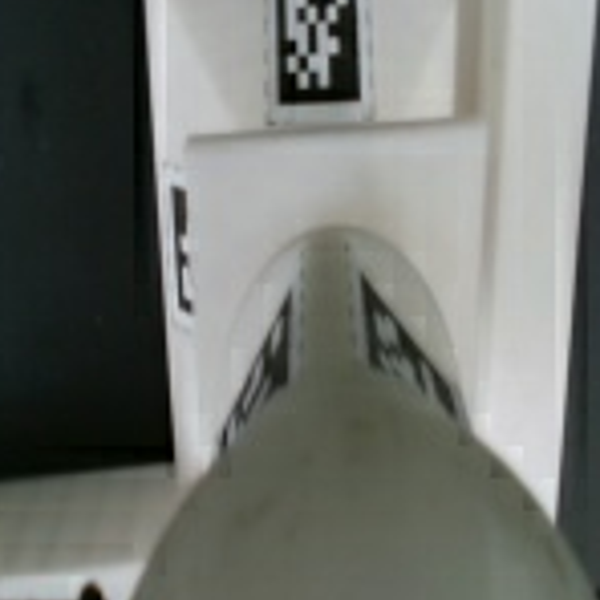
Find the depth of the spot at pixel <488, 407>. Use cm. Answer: The spot at pixel <488, 407> sits about 17.0 cm away.
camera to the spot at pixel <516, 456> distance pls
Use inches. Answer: It's roughly 6.8 in from the lens.
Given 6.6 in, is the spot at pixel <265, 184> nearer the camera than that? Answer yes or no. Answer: Yes
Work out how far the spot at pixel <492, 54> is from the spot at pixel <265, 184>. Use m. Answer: Looks like 0.072 m.
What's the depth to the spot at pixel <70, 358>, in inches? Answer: Roughly 7.5 in from the viewpoint.
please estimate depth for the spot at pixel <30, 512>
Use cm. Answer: Estimated at 18.7 cm.
